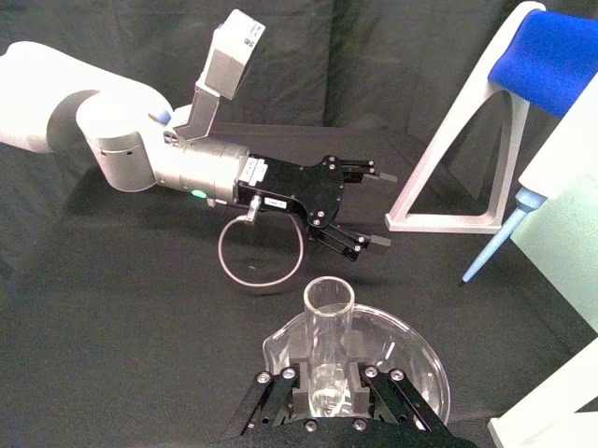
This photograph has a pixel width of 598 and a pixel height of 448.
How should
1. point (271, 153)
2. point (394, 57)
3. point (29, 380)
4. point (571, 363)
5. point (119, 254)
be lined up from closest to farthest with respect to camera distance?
point (571, 363) < point (29, 380) < point (119, 254) < point (271, 153) < point (394, 57)

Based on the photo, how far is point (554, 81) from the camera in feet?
1.001

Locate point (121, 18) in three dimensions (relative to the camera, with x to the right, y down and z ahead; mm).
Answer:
(-308, -360, 633)

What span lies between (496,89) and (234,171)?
294mm

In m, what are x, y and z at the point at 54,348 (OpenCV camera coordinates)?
(-0.211, 0.107, 0.315)

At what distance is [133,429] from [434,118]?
757mm

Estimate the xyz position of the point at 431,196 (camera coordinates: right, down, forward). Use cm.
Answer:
(21.1, -4.5, 58.4)

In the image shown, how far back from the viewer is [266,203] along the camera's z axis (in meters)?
0.345

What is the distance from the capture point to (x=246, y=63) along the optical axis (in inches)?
9.10

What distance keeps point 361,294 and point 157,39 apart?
1.902 ft

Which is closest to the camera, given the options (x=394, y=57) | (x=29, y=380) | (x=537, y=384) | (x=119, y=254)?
(x=29, y=380)

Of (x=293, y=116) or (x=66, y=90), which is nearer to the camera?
(x=66, y=90)

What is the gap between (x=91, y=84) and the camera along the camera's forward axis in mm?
355

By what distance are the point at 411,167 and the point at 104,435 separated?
0.591 meters

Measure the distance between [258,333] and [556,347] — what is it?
300 mm

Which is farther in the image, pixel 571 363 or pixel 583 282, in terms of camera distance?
pixel 583 282

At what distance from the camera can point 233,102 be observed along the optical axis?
73.4 centimetres

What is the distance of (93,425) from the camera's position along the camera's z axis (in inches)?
10.60

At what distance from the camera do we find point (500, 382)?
0.334m

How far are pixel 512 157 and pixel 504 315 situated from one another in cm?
19.2

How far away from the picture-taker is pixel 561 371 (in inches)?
9.81

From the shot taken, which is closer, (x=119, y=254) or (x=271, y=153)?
(x=119, y=254)

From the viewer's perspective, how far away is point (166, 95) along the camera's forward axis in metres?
0.719
